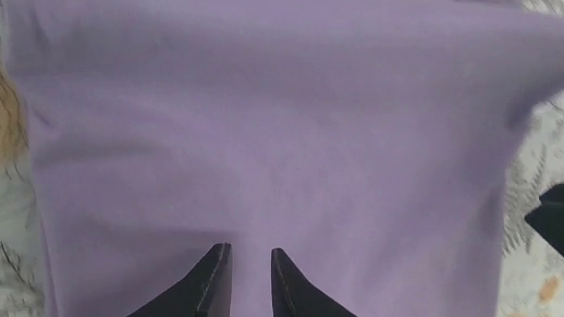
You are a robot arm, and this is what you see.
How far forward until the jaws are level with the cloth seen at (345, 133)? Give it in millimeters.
58
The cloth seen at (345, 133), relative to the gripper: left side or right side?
right
